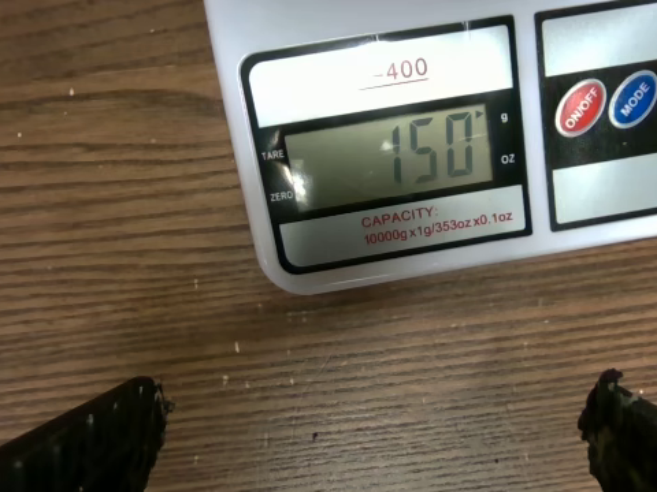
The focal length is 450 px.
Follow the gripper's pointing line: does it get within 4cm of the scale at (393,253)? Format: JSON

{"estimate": true}

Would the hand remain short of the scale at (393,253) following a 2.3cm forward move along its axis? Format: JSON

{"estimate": true}

